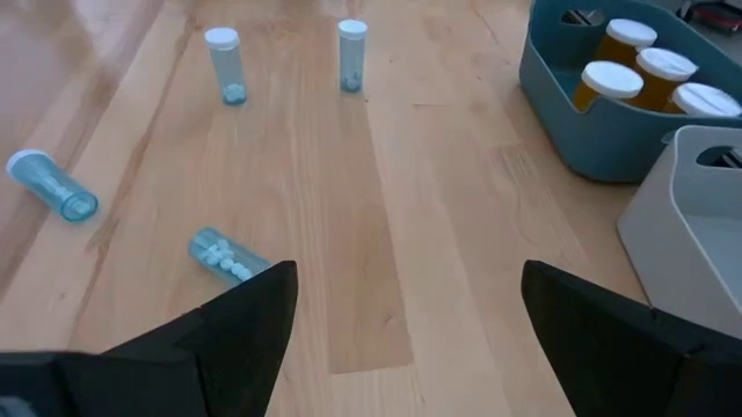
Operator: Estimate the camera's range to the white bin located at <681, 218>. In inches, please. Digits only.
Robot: 8.7
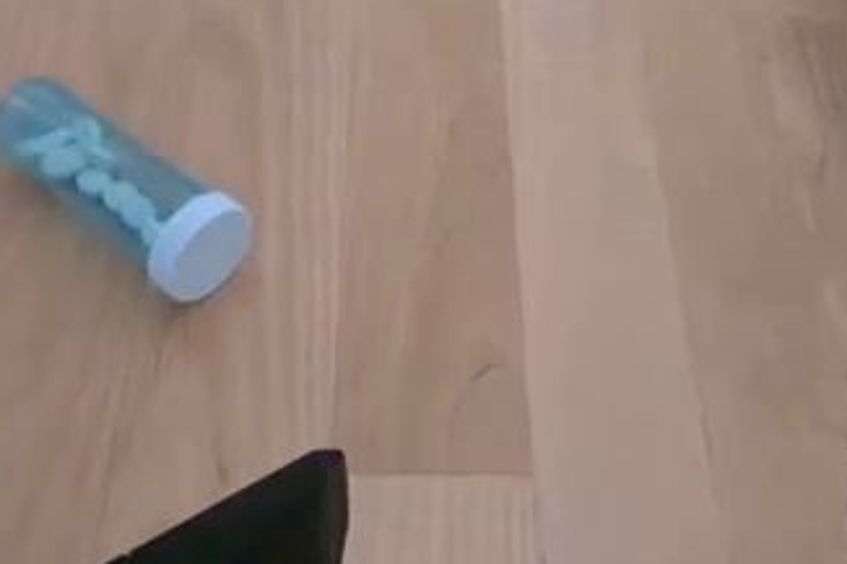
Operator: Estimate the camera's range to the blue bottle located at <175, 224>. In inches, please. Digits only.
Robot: 7.3
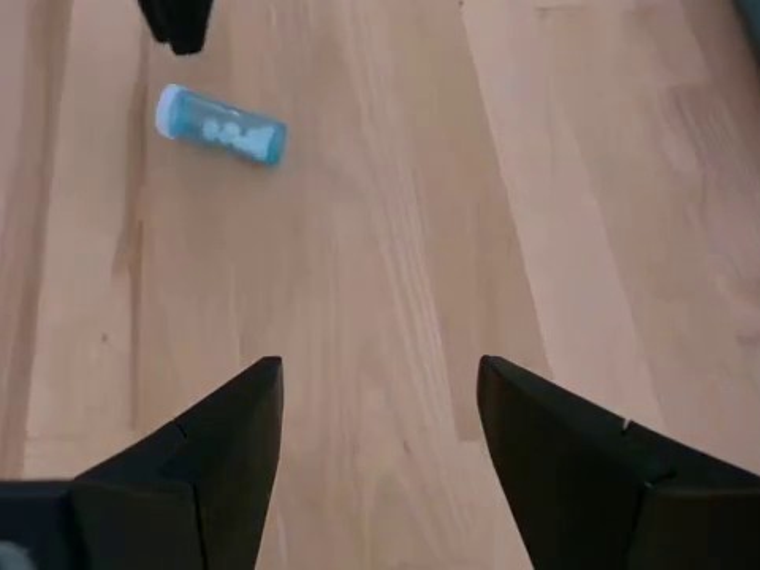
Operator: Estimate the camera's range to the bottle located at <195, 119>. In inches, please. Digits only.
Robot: 10.3
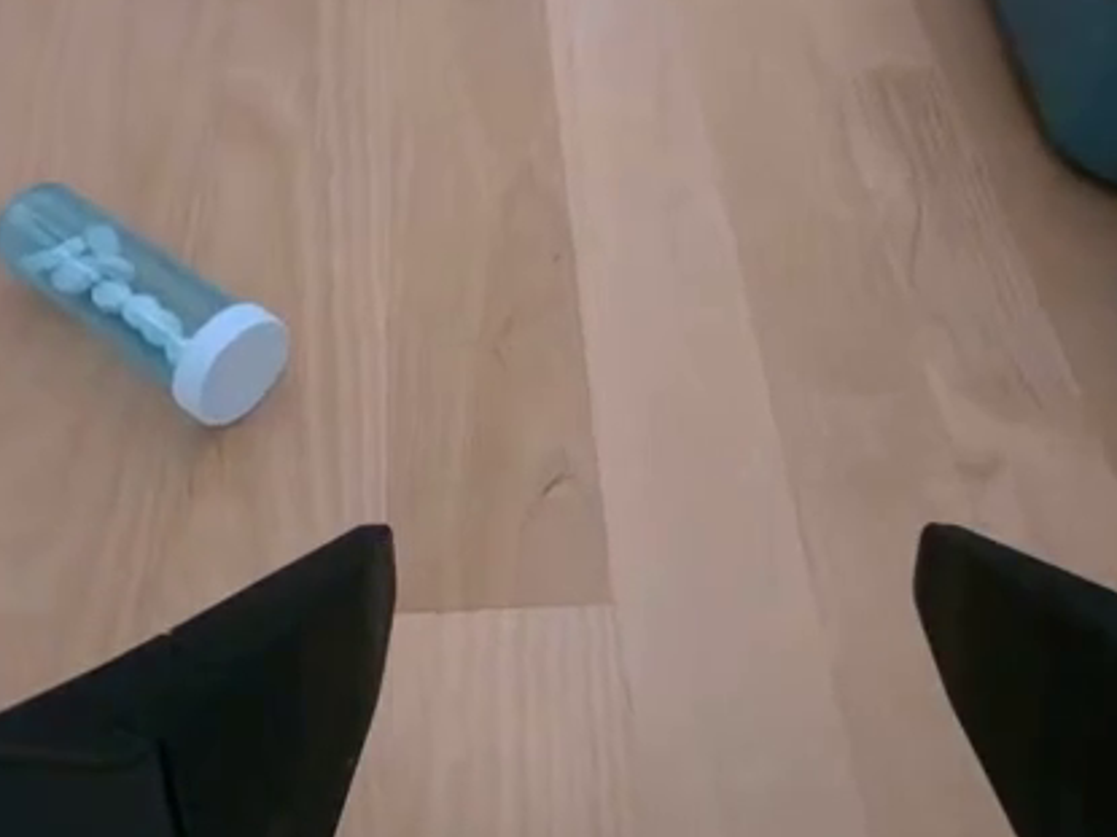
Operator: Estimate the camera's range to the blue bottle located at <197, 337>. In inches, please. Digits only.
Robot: 6.7
